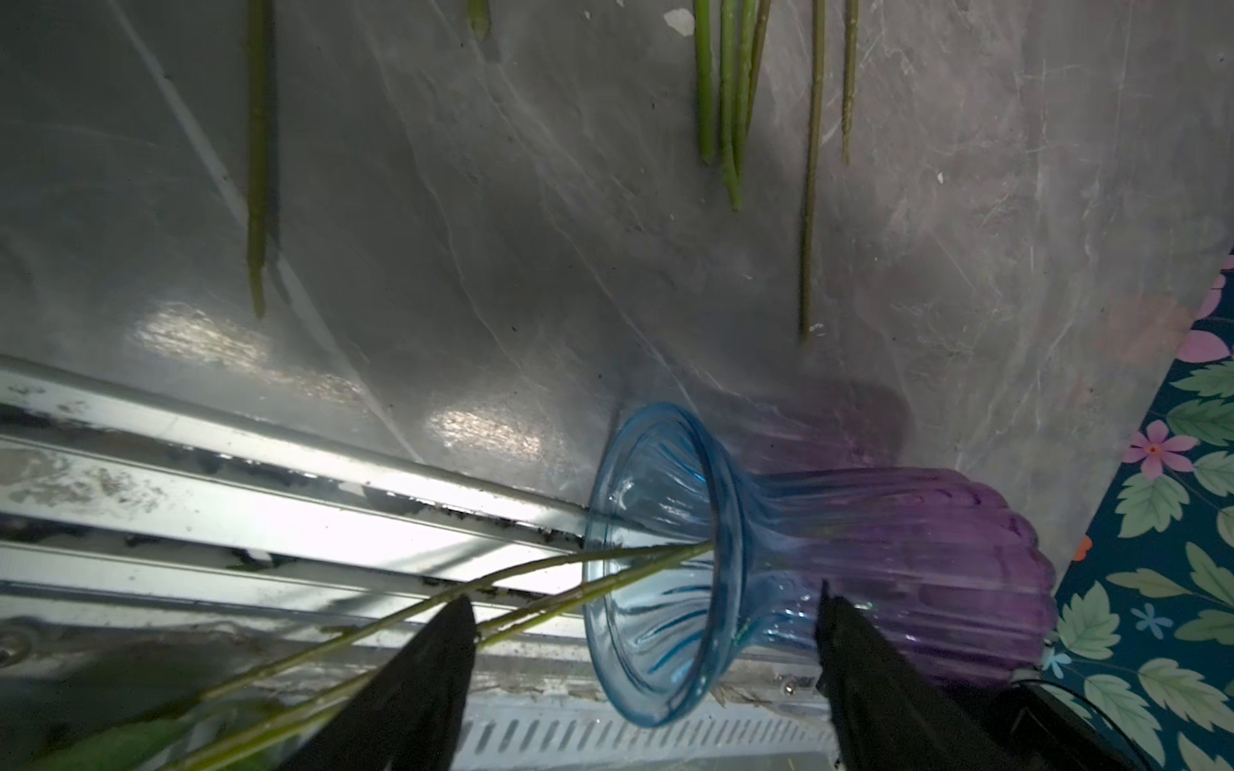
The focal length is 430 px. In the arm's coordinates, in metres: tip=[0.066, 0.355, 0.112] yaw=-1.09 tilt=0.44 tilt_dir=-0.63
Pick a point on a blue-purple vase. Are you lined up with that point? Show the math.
Blue-purple vase: pixel (902, 547)
Where the gripper would land: (548, 436)
Offset right in the image: about 0.137 m
Offset up in the image: about -0.046 m
Image right, in the arm's axes = (cos(yaw), sin(yaw)) = (cos(-1.09), sin(-1.09)) = (0.462, -0.887)
Image up, in the arm's axes = (-sin(yaw), cos(yaw)) = (0.887, 0.462)
Move = offset right * image right + offset up * image up = 0.137 * (0.462, -0.887) + (-0.046) * (0.887, 0.462) = (0.022, -0.143) m
Goal = tip + move = (0.066, 0.355) + (0.022, -0.143) = (0.088, 0.212) m
Length of the move = sqrt(0.022^2 + (-0.143)^2) = 0.145 m
Lined up (within 0.02 m)? 0.145 >= 0.02, so no
